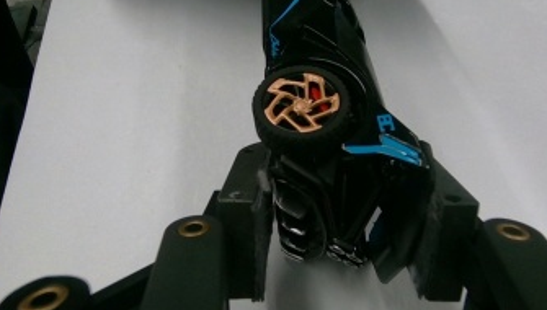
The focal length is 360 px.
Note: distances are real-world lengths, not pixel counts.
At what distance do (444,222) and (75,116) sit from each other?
15.4cm

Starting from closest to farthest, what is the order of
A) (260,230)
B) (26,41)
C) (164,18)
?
(260,230) < (164,18) < (26,41)

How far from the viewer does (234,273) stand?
0.247 ft

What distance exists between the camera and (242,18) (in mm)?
193

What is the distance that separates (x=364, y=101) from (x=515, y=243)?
43 mm

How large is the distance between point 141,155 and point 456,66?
0.512 feet

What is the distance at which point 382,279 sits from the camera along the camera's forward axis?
89 mm

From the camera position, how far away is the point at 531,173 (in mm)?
141

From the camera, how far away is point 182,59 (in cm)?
17.7

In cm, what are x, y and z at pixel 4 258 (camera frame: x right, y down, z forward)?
(-9.2, 3.5, 12.7)

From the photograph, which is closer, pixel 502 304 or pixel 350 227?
pixel 502 304

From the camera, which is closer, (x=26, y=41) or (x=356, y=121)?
(x=356, y=121)

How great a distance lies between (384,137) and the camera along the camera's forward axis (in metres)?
0.081

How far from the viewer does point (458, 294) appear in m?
0.073

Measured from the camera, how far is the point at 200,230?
0.069m

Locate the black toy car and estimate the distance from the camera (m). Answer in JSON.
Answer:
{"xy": [309, 46], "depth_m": 0.095}

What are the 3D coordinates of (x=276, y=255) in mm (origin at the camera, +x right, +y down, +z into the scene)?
(1, 35, 126)

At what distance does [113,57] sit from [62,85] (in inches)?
1.03
